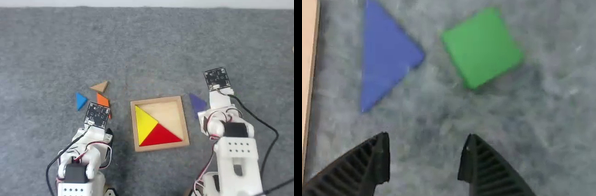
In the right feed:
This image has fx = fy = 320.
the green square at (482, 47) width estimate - 3.6 centimetres
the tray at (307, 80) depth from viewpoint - 17.0 centimetres
